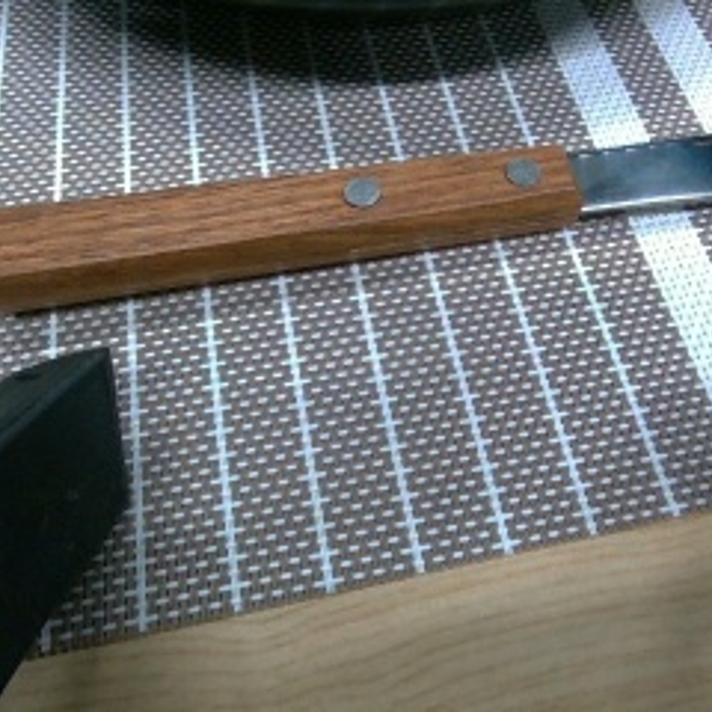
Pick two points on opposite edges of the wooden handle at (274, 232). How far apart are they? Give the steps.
Physical span ≈ 1.5 cm
Opposite edges: (269, 180), (279, 271)
Span in the image = sqrt((279 - 269)^2 + (271 - 180)^2) = 92 px
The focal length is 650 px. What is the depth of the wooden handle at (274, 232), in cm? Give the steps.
Distance from the camera = focal length * physical span / span in the image = 650 * 1.5 / 92 = 10.6 cm
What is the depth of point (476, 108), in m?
0.129
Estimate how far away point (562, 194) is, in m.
0.108
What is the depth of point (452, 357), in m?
0.105
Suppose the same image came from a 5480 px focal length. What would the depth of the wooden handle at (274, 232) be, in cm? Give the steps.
Distance from the camera = focal length * physical span / span in the image = 5480 * 1.5 / 92 = 89.3 cm
